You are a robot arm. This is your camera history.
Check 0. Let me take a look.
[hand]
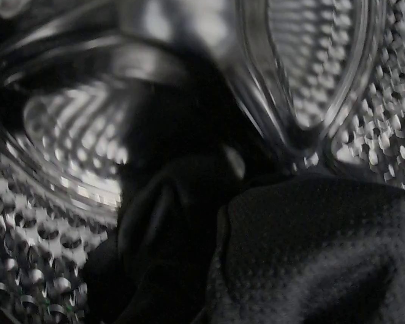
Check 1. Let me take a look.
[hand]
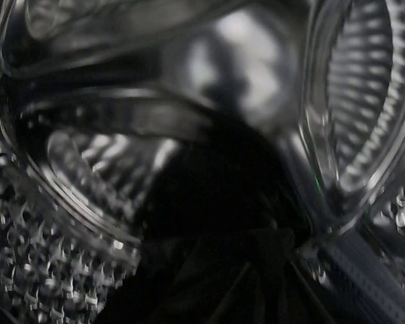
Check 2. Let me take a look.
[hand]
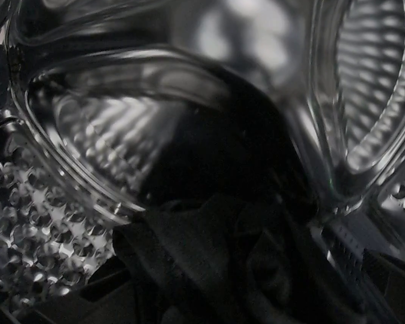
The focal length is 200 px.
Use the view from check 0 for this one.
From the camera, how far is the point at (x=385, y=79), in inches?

6.7 inches

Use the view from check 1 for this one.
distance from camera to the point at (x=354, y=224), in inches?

8.6 inches

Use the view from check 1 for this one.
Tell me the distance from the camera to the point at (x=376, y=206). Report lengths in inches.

7.9 inches

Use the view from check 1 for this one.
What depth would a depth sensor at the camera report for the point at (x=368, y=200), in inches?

8.2 inches

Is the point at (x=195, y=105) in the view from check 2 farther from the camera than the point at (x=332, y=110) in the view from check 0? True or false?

false

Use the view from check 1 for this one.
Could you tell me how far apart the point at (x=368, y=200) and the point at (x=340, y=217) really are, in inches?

2.0 inches

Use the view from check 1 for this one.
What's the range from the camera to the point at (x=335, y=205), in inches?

8.0 inches

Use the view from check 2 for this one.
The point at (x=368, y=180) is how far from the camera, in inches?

7.9 inches

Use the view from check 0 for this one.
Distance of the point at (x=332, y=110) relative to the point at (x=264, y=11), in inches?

7.2 inches

